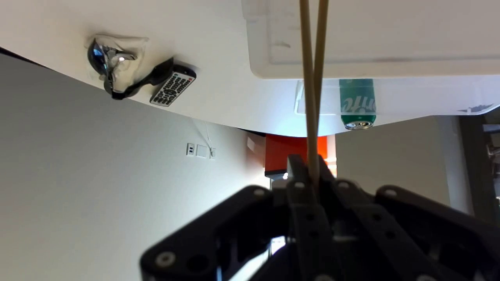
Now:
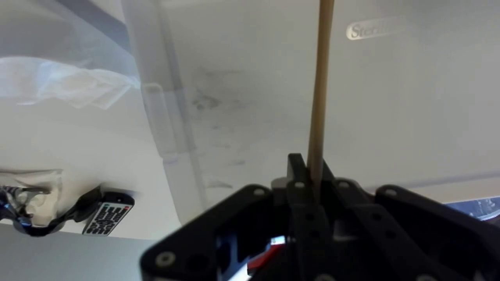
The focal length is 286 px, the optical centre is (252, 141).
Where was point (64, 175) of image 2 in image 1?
[149, 44]
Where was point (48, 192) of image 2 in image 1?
[134, 57]
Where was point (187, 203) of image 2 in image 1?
[258, 55]
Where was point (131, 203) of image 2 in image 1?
[194, 76]
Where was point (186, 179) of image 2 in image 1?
[260, 37]
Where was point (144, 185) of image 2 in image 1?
[205, 62]
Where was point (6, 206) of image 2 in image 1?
[104, 65]
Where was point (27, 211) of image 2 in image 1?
[115, 74]
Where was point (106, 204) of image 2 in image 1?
[175, 74]
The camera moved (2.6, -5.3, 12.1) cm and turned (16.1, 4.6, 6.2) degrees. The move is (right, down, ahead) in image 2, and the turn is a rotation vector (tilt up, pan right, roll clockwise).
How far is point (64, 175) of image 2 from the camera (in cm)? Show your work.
Match in image 1: (149, 44)
Lens distortion: small
Without the rotation = (149, 44) rotated by (-16.1, -4.6, -6.2) degrees = (122, 139)
Shift in x = 122 - 64 = 58 px
Pixels from centre = 122 - 252 = -130 px
Depth = (focal length * move right - pixels from centre * move ahead) / shift = (286 * 2.6 - (-130) * 12.1) / 58 = (743.6 - (-1573)) / 58 = 2316.6 / 58 = 39.9 cm
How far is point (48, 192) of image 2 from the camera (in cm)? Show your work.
Match in image 1: (134, 57)
Lens distortion: small
Without the rotation = (134, 57) rotated by (-16.1, -4.6, -6.2) degrees = (107, 152)
Shift in x = 107 - 48 = 59 px
Pixels from centre = 107 - 252 = -145 px
Depth = (focal length * move right - pixels from centre * move ahead) / shift = (286 * 2.6 - (-145) * 12.1) / 59 = (743.6 - (-1754.5)) / 59 = 2498.1 / 59 = 42.3 cm
